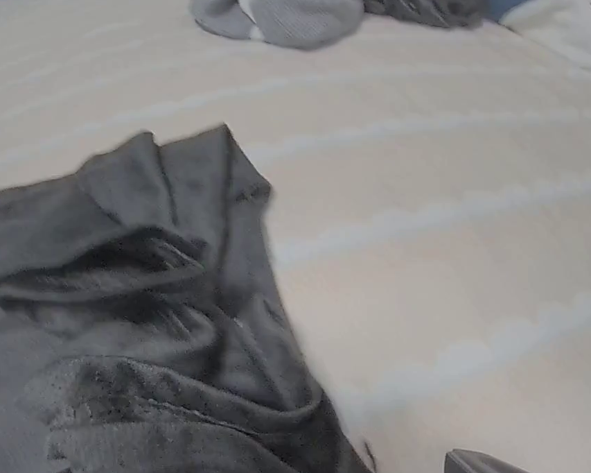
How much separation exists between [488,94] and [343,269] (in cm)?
22.3

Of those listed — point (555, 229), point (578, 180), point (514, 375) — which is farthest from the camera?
point (578, 180)

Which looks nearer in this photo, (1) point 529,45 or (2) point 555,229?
(2) point 555,229

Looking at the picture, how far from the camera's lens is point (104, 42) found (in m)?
0.35

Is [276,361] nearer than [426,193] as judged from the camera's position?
Yes

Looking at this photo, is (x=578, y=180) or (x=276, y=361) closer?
(x=276, y=361)

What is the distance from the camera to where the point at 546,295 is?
155 millimetres

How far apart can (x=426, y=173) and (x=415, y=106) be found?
75mm

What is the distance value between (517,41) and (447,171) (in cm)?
31.1

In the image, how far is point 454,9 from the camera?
1.197 ft

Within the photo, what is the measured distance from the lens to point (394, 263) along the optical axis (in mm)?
165

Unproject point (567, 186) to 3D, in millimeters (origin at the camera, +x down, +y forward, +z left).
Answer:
(-37, 208, -179)

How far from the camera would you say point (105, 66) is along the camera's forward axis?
306 millimetres

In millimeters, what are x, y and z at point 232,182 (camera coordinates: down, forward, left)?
(-28, 185, 32)

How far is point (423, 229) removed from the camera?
17.9 centimetres

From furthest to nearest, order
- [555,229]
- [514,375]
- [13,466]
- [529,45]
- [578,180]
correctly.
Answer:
[529,45] → [578,180] → [555,229] → [514,375] → [13,466]

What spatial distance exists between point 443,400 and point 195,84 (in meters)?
0.27

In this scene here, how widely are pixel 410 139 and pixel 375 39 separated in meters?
0.17

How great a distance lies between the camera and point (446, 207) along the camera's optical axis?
0.622ft

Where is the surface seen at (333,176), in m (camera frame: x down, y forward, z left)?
(-0.034, 0.202, -0.021)

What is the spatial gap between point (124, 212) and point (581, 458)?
9.09 inches

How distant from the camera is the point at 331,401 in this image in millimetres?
124

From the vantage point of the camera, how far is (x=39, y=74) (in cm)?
31.3
